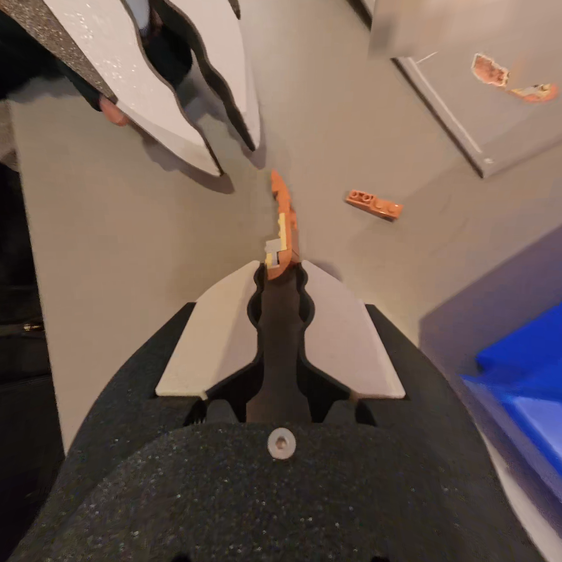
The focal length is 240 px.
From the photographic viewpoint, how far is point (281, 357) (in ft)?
0.48

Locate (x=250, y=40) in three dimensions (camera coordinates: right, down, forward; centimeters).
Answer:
(-2.4, -19.1, 18.8)

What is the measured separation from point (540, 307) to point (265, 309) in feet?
0.48

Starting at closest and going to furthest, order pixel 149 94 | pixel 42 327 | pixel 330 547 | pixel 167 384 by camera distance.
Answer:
1. pixel 330 547
2. pixel 167 384
3. pixel 149 94
4. pixel 42 327

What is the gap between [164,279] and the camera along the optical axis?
173 millimetres

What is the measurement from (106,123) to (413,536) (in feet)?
1.00

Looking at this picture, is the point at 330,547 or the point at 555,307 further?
the point at 555,307

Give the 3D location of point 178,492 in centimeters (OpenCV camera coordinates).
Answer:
(-1.8, 3.8, 4.3)

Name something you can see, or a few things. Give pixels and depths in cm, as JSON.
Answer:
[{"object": "small brick build", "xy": [284, 225], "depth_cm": 14.3}]

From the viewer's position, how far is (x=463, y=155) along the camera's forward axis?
0.14 metres

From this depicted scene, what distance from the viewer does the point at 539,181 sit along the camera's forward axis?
5.12 inches

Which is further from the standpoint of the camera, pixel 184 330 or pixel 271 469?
pixel 184 330

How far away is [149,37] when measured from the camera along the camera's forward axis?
137 mm

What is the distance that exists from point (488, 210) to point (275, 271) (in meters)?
0.12

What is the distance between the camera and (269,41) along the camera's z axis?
0.603ft

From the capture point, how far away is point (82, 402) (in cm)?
17.1

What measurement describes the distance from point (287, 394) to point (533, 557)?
0.11m

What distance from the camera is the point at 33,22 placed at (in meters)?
0.10
